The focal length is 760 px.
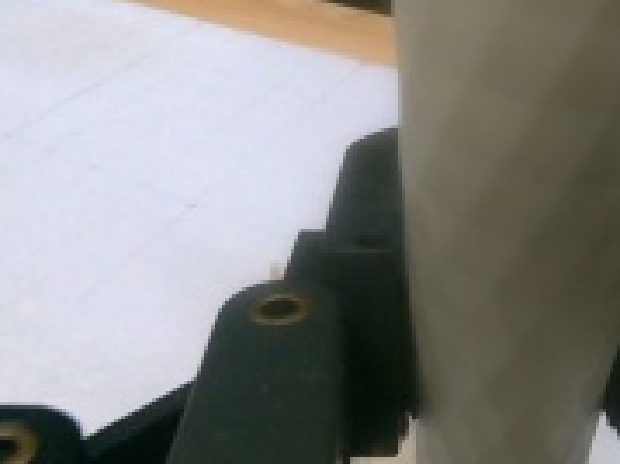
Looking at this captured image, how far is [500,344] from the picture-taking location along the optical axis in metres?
0.07

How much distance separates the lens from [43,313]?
304 mm

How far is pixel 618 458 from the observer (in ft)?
0.76

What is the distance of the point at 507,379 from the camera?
73mm

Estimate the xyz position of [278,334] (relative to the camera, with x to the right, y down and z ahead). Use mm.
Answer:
(-3, 9, 71)

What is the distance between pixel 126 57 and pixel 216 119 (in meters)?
0.10

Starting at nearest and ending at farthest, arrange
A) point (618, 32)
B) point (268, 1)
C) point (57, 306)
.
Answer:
1. point (618, 32)
2. point (57, 306)
3. point (268, 1)

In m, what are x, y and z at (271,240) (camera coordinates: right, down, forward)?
(-0.015, 0.003, 0.324)

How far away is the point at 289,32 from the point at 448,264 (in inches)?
18.37

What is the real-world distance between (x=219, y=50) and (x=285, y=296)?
1.336 ft

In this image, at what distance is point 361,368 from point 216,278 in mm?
232

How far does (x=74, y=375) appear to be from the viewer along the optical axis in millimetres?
280

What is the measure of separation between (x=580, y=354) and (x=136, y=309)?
0.811ft

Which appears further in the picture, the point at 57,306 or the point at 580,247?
the point at 57,306

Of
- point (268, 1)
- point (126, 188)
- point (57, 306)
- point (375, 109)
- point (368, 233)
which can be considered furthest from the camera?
point (268, 1)

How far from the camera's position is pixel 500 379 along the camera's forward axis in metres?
0.07

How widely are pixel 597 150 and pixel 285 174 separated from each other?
306 mm

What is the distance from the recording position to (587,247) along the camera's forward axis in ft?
0.20

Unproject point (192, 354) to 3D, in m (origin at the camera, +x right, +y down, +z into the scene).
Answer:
(-0.040, 0.043, 0.282)

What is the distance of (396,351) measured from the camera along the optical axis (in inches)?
3.19

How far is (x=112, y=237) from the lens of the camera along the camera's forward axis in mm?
336

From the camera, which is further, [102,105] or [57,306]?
[102,105]

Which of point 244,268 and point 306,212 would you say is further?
point 306,212
